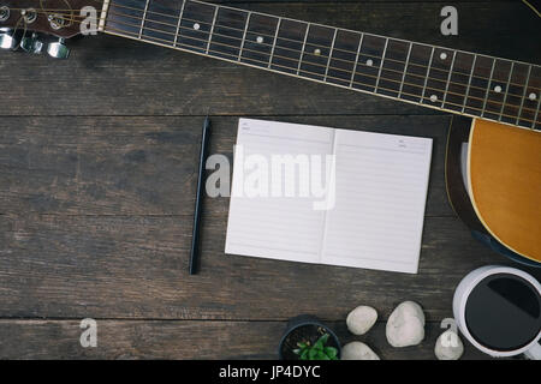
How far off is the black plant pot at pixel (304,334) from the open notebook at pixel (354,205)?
I get 14.4 cm.
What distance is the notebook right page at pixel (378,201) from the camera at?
Looks like 74.2 cm.
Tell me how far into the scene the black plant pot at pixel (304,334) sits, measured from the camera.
Its depth is about 71.7 cm.
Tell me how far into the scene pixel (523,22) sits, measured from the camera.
I'd estimate 74.0 cm.
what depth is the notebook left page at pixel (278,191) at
About 74.9 cm.
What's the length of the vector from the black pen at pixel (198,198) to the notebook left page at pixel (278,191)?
Straight line: 8.5 cm.
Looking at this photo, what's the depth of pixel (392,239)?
Estimated at 74.3 cm.
